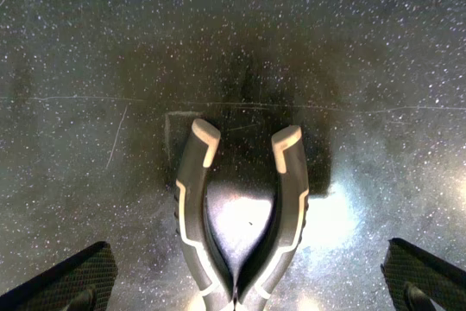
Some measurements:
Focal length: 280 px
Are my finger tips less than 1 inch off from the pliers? No.
